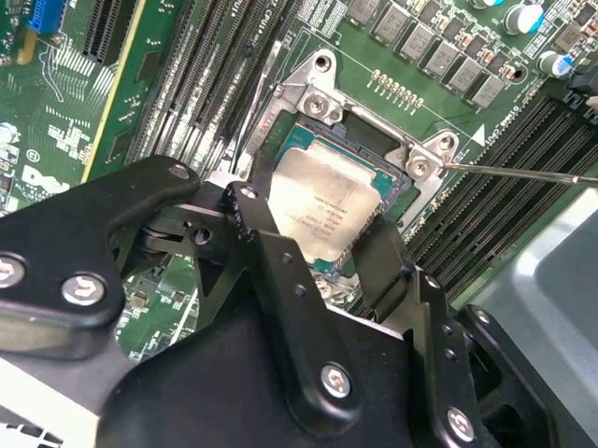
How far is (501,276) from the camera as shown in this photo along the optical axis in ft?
0.564

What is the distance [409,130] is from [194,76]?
8.2 cm

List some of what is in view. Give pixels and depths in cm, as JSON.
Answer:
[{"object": "cpu", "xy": [322, 208], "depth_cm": 14.4}, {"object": "thin socket lever", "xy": [523, 174], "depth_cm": 11.1}]

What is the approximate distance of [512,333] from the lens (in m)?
0.154

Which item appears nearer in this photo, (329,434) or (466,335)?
(329,434)

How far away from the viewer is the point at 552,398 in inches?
3.58

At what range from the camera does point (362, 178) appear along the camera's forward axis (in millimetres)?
143

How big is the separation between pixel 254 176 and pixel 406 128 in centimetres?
6.1

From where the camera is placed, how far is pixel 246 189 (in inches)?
4.47

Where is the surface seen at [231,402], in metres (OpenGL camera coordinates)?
(-0.010, -0.028, -0.057)

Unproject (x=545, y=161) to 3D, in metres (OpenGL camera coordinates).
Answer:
(0.098, 0.024, -0.145)

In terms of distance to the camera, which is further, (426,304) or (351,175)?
(351,175)

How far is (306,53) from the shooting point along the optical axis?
5.06 inches

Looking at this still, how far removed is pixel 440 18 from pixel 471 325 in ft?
0.326

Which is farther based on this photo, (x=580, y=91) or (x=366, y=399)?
(x=580, y=91)

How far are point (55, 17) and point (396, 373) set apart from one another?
0.149m

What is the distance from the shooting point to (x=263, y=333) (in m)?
0.072

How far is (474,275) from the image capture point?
17.2cm
